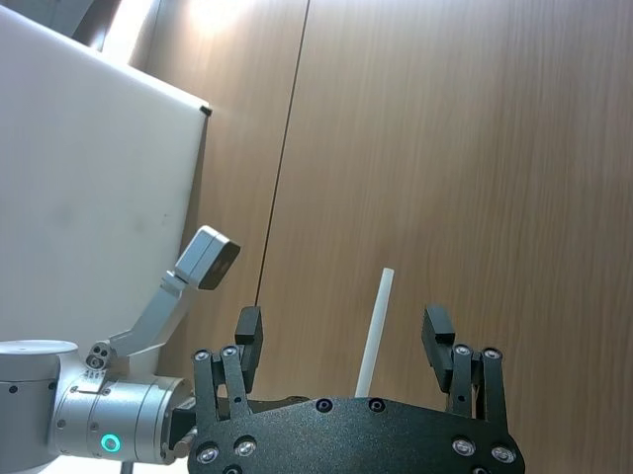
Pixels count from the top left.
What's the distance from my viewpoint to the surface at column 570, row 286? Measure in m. roughly 0.345 meters
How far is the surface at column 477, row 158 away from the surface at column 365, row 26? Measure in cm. roughly 30.0 centimeters
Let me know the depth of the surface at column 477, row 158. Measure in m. roughly 0.432 meters
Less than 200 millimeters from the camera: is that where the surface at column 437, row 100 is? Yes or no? no
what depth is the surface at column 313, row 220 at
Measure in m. roughly 0.613 meters
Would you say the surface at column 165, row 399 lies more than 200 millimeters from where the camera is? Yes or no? yes
